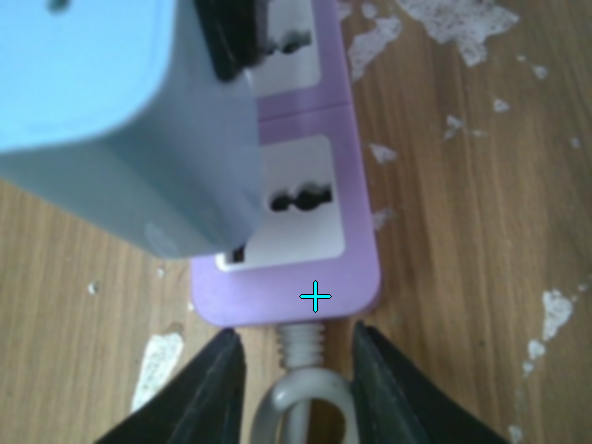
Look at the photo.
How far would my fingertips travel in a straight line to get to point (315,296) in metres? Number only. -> 0.019
